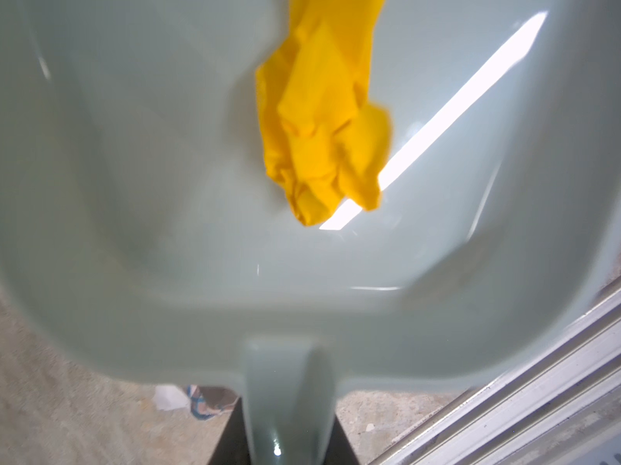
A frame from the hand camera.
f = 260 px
Q1. Distance of pixel [195, 392] from the lens in inches? Number only.
A1. 8.3

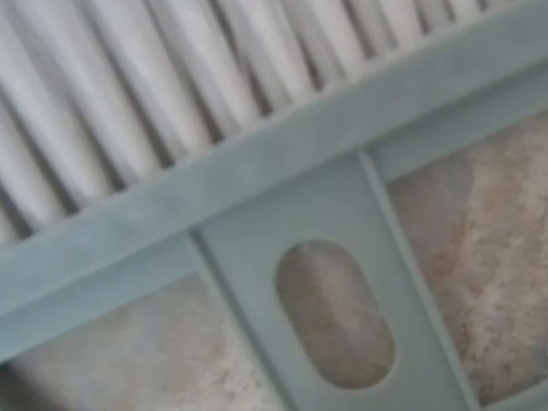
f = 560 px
Q2. Distance of pixel [43, 7] from the lens in inches? Number only.
A2. 3.1

